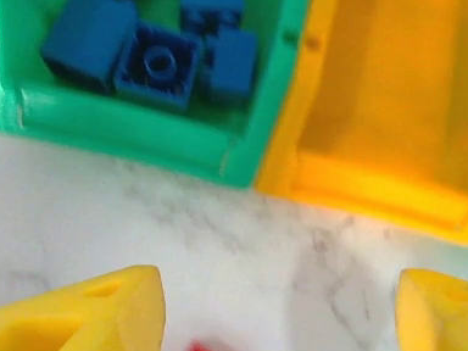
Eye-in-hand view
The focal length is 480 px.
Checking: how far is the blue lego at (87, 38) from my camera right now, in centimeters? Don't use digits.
twenty-two centimetres

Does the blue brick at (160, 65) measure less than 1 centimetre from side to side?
no

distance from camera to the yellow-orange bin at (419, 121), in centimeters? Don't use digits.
twenty-eight centimetres

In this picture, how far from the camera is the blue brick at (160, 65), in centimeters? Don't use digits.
twenty-two centimetres

